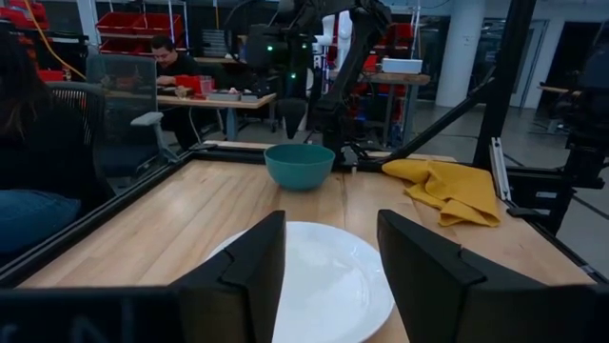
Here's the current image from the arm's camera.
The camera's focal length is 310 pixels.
Input: In this picture, the plate located at (337, 298) is left of the gripper or right? Use a full sentence.
Output: With respect to the fingers, the plate located at (337, 298) is located on the right.
Input: Along the gripper's forward direction, how far do the fingertips have left to the plate located at (337, 298) in mm? No need to be exact. Use a full sentence.
Output: To be level with the plate located at (337, 298), the gripper must still advance 194 millimetres.
Input: vertical offset of the plate located at (337, 298) from the tool axis in the end effector's frame in mm? No need to be exact. Use a full sentence.
Output: In the gripper frame, the vertical correction needed to align with the plate located at (337, 298) is 205 millimetres down.
